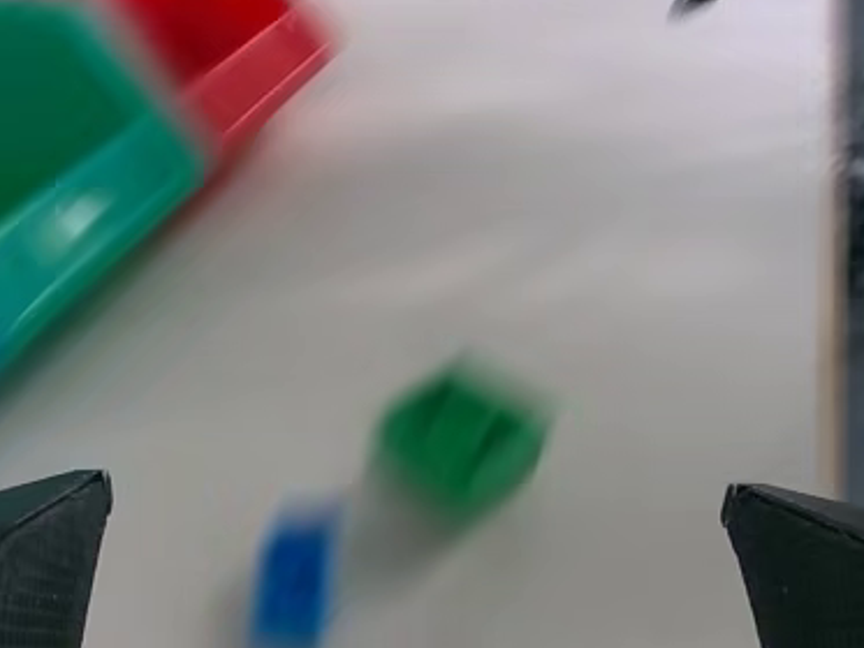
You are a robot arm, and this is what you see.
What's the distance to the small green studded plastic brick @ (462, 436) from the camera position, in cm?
21.8 cm

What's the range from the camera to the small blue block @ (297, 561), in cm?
19.4 cm

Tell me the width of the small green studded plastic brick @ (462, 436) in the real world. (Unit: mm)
36 mm

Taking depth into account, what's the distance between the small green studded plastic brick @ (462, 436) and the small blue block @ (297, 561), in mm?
52 mm

